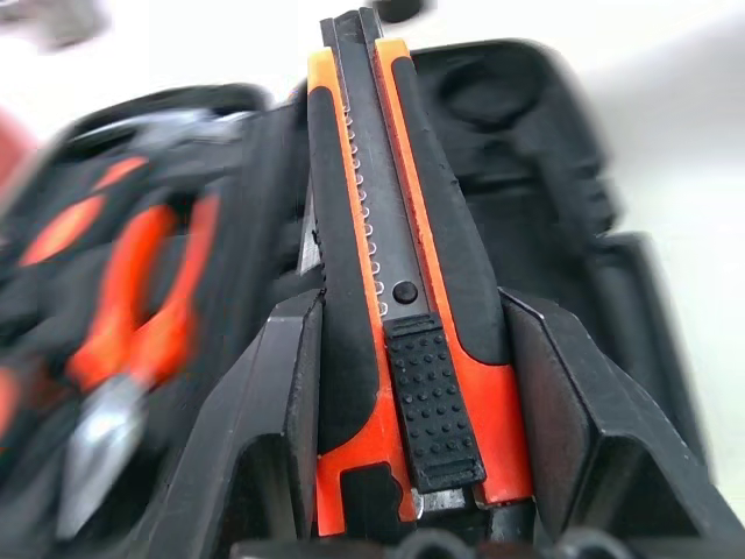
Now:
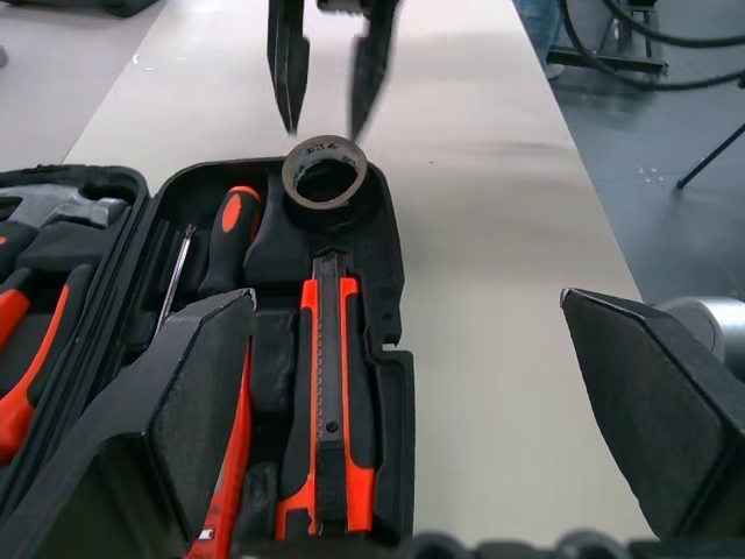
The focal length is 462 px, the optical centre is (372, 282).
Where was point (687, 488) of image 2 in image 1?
on the gripper
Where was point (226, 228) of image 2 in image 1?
hidden
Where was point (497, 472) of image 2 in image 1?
out of view
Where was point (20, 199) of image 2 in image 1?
[142, 128]
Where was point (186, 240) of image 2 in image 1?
hidden
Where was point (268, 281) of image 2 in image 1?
hidden
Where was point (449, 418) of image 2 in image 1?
[681, 319]
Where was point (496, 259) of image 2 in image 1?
[697, 141]
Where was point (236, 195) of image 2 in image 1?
hidden
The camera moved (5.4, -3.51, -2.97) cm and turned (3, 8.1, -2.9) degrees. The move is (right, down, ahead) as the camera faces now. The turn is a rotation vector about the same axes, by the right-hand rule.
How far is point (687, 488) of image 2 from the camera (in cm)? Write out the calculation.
Same point in image 1: it moves with the camera, so can't triangulate
Estimated depth: about 6.5 cm
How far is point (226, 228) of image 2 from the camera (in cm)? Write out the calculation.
Same point in image 1: hidden, so can't triangulate
Estimated depth: about 25.9 cm
